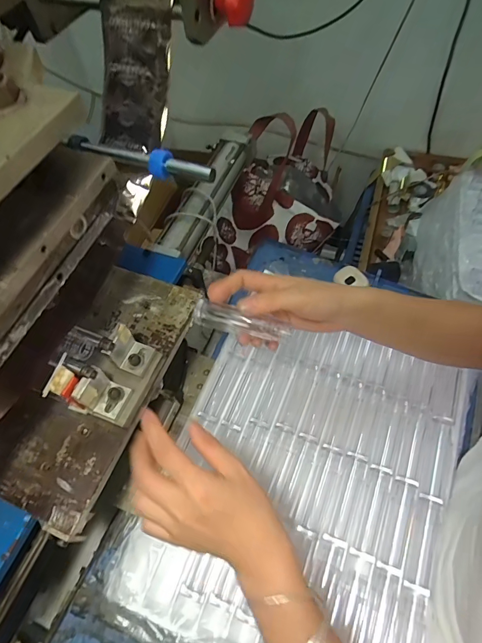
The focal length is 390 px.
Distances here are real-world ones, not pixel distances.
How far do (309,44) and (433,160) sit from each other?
0.533m

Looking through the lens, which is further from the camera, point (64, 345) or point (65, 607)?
point (65, 607)

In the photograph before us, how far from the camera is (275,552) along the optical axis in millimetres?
285

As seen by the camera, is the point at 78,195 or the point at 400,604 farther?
the point at 400,604

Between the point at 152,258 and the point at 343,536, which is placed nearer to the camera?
the point at 343,536

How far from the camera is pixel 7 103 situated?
0.704 ft

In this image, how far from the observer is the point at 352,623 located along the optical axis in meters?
0.380

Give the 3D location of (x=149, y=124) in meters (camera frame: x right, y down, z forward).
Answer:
(-0.085, -0.185, 0.364)

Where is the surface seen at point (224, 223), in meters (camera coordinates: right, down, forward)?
(-0.034, -0.196, 0.783)

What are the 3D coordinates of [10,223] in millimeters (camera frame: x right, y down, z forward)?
(-150, -64, 254)

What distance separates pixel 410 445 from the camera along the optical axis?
1.506 feet

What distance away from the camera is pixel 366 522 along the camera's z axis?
41.7 cm

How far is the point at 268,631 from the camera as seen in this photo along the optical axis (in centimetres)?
28.7

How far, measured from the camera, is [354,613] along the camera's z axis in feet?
1.260

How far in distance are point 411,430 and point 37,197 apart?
1.481 ft

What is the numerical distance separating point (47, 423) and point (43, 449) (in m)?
0.024

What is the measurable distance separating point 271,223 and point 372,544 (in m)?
0.530

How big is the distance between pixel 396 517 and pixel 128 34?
1.770ft

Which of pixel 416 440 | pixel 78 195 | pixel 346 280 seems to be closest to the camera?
pixel 78 195

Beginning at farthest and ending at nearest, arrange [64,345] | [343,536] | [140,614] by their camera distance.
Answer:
[343,536]
[140,614]
[64,345]

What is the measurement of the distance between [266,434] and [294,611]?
0.190m

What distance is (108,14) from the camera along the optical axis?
1.106 feet

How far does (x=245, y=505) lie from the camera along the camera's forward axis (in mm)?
288
